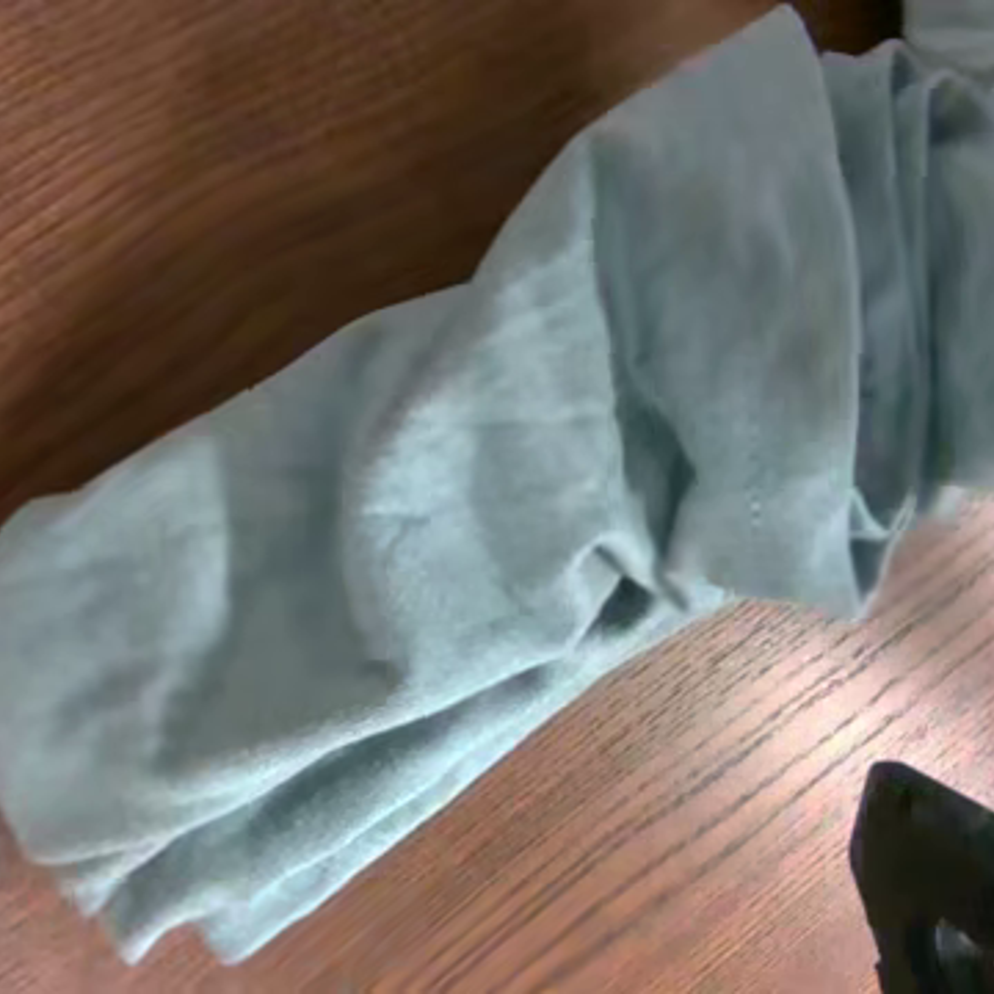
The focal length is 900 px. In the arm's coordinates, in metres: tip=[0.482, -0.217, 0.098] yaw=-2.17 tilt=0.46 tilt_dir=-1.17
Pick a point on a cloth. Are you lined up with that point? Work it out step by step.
Cloth: pixel (263, 708)
Going straight down, the gripper lands at: (323, 657)
Gap right in the image ≈ -0.010 m
Gap up in the image ≈ -0.010 m
Image right, in the arm's axes = (cos(yaw), sin(yaw)) = (cos(-2.17), sin(-2.17)) = (-0.564, -0.826)
Image up, in the arm's axes = (-sin(yaw), cos(yaw)) = (0.826, -0.564)
Move = gap right × image right + gap up × image up = -0.010 × (-0.564, -0.826) + (-0.010) × (0.826, -0.564) = (-0.003, 0.014) m
New position = tip + move = (0.482, -0.217) + (-0.003, 0.014) = (0.479, -0.203) m
Length of the move = √((-0.003)² + 0.014²) = 0.014 m
Lined up (within 0.02 m)? 0.014 < 0.02, so yes
